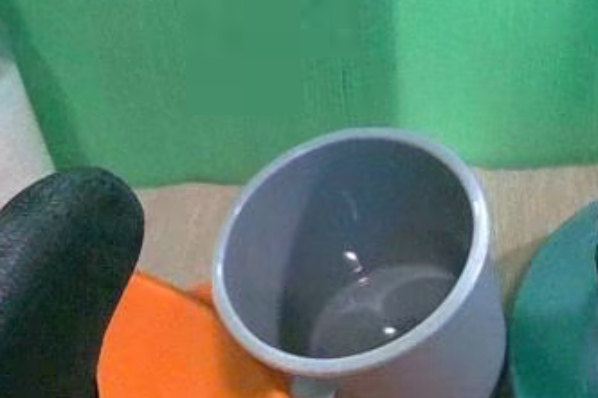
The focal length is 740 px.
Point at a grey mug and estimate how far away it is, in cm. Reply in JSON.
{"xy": [362, 289], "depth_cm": 25.6}
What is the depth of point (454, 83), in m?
0.343
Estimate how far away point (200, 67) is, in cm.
35.1
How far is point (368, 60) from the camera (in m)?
0.341
